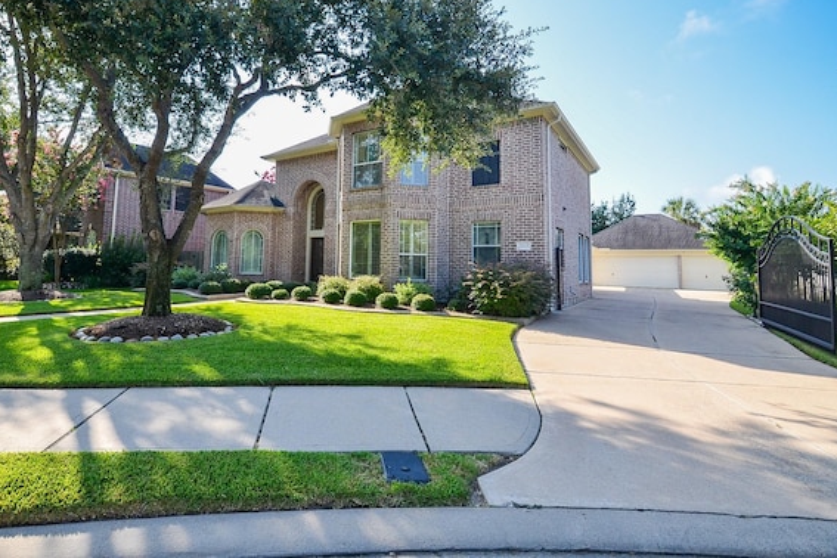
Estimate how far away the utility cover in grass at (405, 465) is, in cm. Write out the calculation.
Endpoints: (382, 468), (426, 468)
True span ~ 32.1 cm
Span in pixels = 426 - 382 = 44 px
Focal length ~ 430 px
Depth = focal length * true span / span in pixels = 430 * 32.1 / 44 = 313.7 cm
